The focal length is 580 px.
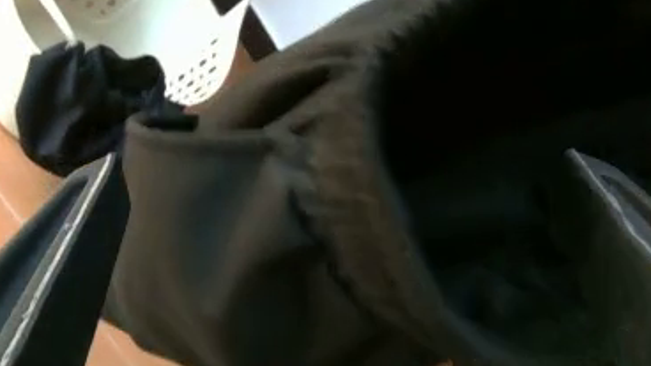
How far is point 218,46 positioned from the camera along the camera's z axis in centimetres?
108.8

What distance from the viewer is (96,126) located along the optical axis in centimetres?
83.8

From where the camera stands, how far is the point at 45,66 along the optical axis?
2.526 ft

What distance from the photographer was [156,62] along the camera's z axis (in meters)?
0.86

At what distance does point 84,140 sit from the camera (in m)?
0.85
